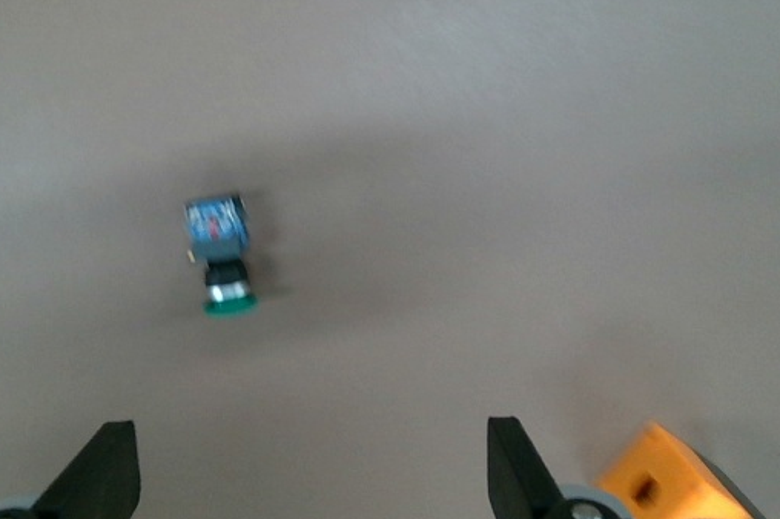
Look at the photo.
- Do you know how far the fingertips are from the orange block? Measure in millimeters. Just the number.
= 320
